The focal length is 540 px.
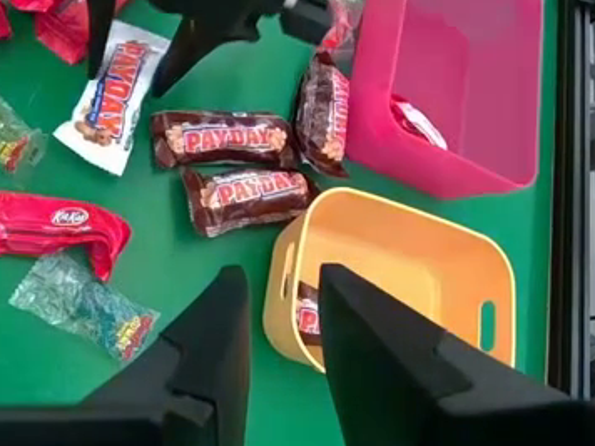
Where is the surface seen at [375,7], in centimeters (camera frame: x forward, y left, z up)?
(41.4, -5.7, 16.3)

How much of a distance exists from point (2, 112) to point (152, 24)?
12.0 centimetres

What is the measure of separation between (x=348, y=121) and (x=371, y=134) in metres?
0.031

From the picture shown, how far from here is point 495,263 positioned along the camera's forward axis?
0.375 meters

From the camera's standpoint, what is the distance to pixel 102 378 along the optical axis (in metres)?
0.288

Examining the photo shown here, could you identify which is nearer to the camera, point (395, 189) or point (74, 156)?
point (74, 156)

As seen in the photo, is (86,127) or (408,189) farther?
(408,189)

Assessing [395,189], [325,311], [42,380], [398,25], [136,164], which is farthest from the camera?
[395,189]

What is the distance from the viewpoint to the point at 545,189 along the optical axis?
504 millimetres

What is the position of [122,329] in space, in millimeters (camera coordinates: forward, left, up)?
(292, 97, -59)

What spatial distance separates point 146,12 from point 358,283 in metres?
0.317

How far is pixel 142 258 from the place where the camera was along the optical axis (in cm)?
31.4

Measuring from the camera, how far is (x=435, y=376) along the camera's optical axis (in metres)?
0.066

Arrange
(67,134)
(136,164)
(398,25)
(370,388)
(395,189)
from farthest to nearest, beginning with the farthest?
(395,189) > (398,25) > (136,164) > (67,134) > (370,388)

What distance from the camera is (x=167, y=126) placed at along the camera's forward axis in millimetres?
323

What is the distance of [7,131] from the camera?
27.8cm

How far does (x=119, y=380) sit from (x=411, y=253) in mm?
347

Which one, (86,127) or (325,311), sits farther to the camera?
(86,127)

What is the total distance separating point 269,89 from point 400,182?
12.2 cm

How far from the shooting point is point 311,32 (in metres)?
0.295

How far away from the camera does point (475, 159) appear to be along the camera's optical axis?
1.452ft

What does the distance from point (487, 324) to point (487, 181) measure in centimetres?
10.3

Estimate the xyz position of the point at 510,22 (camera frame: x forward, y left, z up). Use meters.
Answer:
(0.466, -0.174, 0.166)
